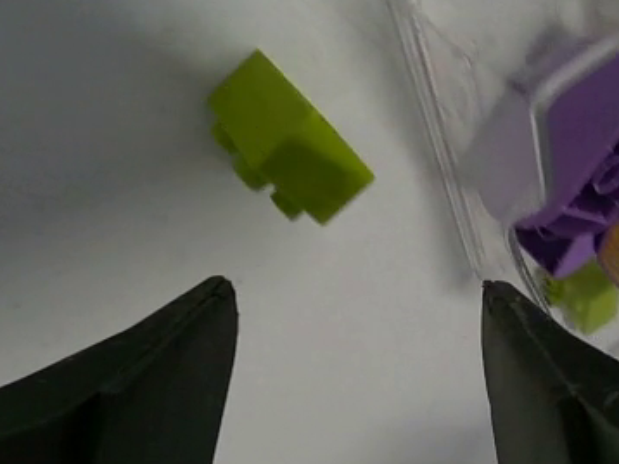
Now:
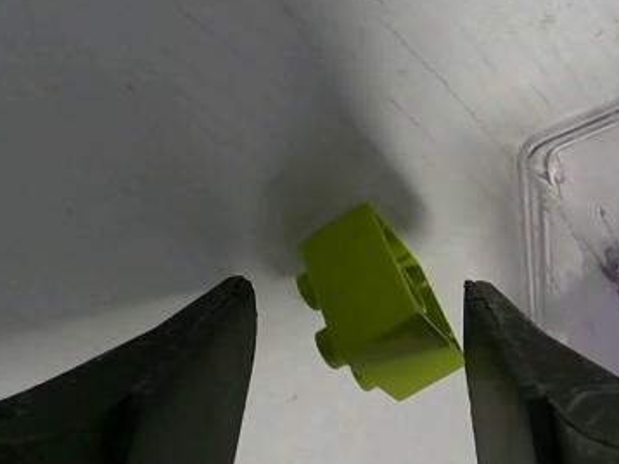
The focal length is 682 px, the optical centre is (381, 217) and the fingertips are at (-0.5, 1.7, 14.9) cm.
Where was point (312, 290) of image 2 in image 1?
[228, 136]
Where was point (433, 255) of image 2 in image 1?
[332, 103]
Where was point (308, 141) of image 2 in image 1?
out of view
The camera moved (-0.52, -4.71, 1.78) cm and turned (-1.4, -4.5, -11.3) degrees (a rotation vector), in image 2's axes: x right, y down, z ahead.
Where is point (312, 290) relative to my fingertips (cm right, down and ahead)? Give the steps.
In image 1: (228, 136)
Lens distortion: small
With the camera's turn undone = (228, 136) rotated by (1.4, 4.5, 11.3) degrees = (303, 97)
Parallax in y = 97 - 290 = -193 px
Pixels from centre = 97 - 217 = -120 px
Depth = (focal length × move down - pixels from centre × move ahead) / parallax = (682 × (-4.71) - (-120) × 1.78) / (-193) = (-3212.22 - (-213.6)) / (-193) = -2998.62 / (-193) = 15.5 cm
Right of the camera = (x - centre x) × depth / focal length = (312 - 381) × 15.5 / 682 = -1.6 cm
Down from the camera = (y - centre y) × depth / focal length = (290 - 217) × 15.5 / 682 = 1.7 cm
Offset = (right, down, depth) - fingertips = (-1.6, 1.7, 15.5) - (-0.5, 1.7, 14.9) = (-1.1, 0.0, 0.6) cm
If I closed now, would that point be between the fingertips? yes
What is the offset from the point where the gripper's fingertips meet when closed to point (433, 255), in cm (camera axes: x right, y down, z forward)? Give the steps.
In image 1: (332, 103)
Lens distortion: small
With the camera's turn undone = (332, 103) rotated by (1.4, 4.5, 11.3) degrees = (410, 84)
Parallax in y = 84 - 255 = -171 px
Pixels from centre = 84 - 217 = -133 px
Depth = (focal length × move down - pixels from centre × move ahead) / parallax = (682 × (-4.71) - (-133) × 1.78) / (-171) = (-3212.22 - (-236.74)) / (-171) = -2975.48 / (-171) = 17.4 cm
Right of the camera = (x - centre x) × depth / focal length = (433 - 381) × 17.4 / 682 = 1.3 cm
Down from the camera = (y - centre y) × depth / focal length = (255 - 217) × 17.4 / 682 = 1.0 cm
Offset = (right, down, depth) - fingertips = (1.3, 1.0, 17.4) - (-0.5, 1.7, 14.9) = (1.8, -0.7, 2.5) cm
If I closed now, would that point be between the fingertips? no
